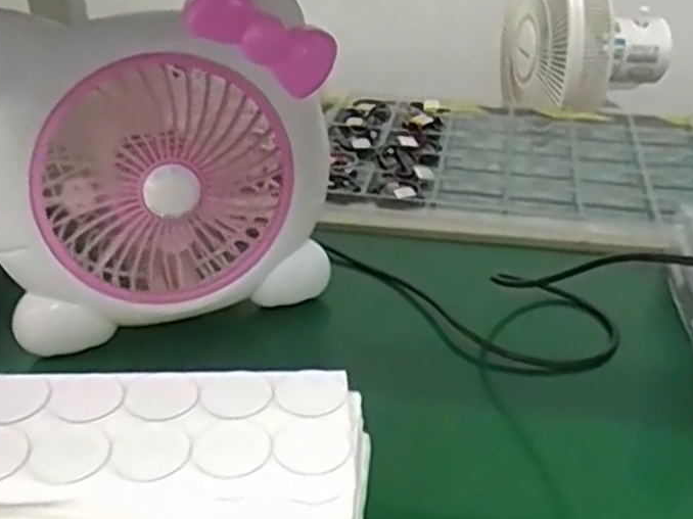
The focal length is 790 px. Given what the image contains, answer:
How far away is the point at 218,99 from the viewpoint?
1.869 ft

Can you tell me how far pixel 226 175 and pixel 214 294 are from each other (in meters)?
0.097

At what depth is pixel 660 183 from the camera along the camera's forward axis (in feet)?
2.725

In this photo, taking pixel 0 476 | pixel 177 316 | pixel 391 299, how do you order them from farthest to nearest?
pixel 391 299
pixel 177 316
pixel 0 476

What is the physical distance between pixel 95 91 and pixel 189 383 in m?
0.214

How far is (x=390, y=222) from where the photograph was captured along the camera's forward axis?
0.784m

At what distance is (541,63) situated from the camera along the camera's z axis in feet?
3.933

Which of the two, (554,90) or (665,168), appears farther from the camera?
(554,90)

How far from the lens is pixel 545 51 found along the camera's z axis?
1188 mm

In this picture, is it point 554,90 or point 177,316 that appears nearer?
point 177,316

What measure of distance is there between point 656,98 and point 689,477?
2.210 ft

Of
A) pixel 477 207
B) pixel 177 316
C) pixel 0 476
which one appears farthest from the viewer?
pixel 477 207

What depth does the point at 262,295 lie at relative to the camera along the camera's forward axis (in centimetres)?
64.5

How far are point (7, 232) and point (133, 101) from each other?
130 millimetres

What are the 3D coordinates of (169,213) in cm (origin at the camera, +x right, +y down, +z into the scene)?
(-12.9, -3.4, 57.2)

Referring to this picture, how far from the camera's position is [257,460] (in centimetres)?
45.3

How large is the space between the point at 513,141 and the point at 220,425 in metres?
0.602

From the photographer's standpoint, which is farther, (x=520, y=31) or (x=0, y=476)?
(x=520, y=31)

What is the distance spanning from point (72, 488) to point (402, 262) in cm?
38.4

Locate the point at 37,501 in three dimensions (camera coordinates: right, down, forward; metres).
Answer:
(-0.171, 0.134, 0.432)

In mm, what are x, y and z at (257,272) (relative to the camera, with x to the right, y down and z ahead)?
(-71, 10, 628)

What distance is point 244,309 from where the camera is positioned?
0.645 metres

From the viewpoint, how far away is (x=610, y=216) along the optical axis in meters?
0.777
